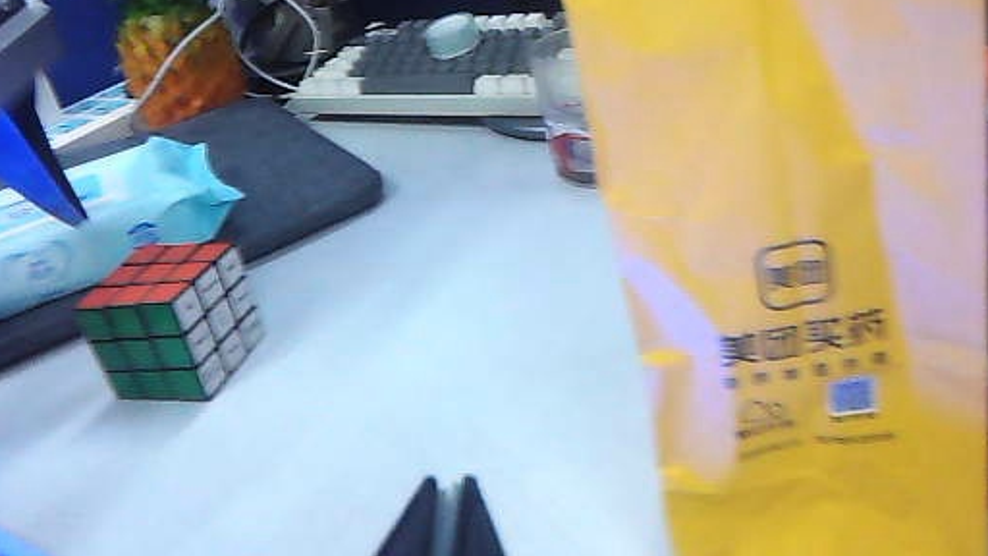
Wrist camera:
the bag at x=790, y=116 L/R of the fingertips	Right
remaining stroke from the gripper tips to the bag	12.9 cm
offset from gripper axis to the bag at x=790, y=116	Right by 7.0 cm, down by 2.4 cm
